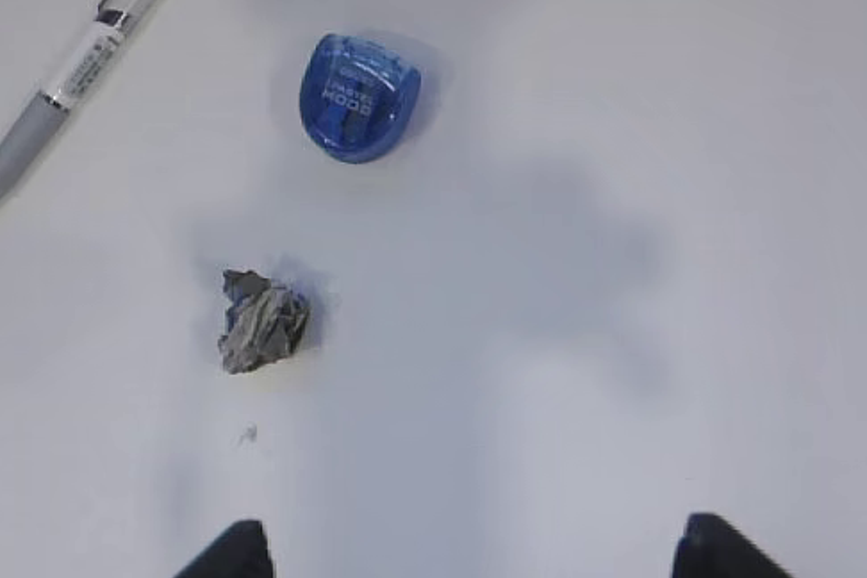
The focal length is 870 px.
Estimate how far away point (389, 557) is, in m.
0.316
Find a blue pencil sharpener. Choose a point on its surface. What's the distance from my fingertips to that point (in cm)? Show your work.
Where the fingertips would meet: at (465, 542), depth ≈ 12.1 cm
Blue pencil sharpener: at (357, 90), depth ≈ 29.6 cm
Forward = object depth − fingertip depth = 29.6 − 12.1 = 17.5 cm
Right of the fingertips ≈ -3.8 cm
Down from the fingertips ≈ -11.6 cm
Total distance = √(forward² + right² + down²) = √(17.5² + (-3.8)² + (-11.6)²) = 21.3 cm
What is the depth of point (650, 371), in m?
0.306
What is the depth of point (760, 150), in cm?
30.1
